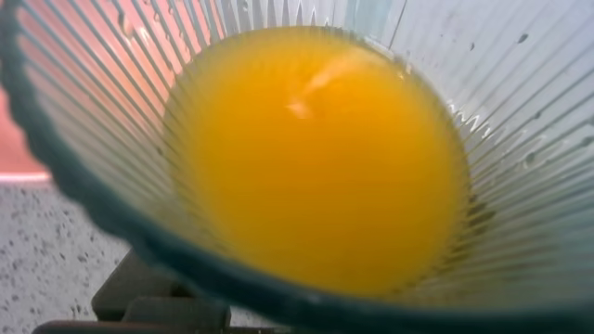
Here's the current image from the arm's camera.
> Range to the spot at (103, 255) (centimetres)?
19.3 centimetres.
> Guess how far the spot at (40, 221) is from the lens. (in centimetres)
19.0 centimetres.
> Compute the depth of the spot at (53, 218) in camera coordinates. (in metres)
0.193 metres.
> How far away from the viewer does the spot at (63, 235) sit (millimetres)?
191 millimetres.
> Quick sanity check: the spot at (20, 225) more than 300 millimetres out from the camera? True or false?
False.
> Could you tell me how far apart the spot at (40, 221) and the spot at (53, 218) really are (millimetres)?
7 millimetres.
